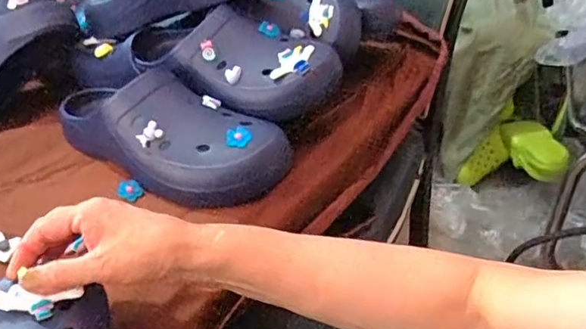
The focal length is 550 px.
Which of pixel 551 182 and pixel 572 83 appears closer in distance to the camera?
pixel 572 83

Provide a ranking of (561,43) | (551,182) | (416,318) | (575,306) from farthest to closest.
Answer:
(551,182), (561,43), (416,318), (575,306)

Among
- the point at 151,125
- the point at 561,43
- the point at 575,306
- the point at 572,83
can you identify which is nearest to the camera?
the point at 575,306

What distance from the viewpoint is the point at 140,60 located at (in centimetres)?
68.9

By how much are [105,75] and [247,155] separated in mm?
315

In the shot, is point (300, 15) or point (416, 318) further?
point (300, 15)

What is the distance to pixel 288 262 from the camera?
1.265ft

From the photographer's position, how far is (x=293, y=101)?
60.8 cm

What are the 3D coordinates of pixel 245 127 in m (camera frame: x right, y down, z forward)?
(-0.049, -0.038, 0.564)

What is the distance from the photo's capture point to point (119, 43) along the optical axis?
2.468 ft

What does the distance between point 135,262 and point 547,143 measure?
132.0 cm

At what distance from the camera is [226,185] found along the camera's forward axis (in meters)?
0.545

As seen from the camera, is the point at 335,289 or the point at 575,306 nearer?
the point at 575,306

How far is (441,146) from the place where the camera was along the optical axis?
4.860ft

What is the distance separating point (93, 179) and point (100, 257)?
261 mm

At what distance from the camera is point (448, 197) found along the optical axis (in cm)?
147.6

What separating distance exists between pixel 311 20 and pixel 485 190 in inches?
38.58

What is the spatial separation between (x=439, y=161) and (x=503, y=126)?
20.5 centimetres

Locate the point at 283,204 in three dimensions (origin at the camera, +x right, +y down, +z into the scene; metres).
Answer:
(-0.010, 0.042, 0.576)

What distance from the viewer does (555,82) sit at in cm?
152.8

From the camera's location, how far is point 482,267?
1.267ft

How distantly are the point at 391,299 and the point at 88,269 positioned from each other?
20.8cm

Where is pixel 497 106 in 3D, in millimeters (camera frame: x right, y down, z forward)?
(546, -156, 1486)
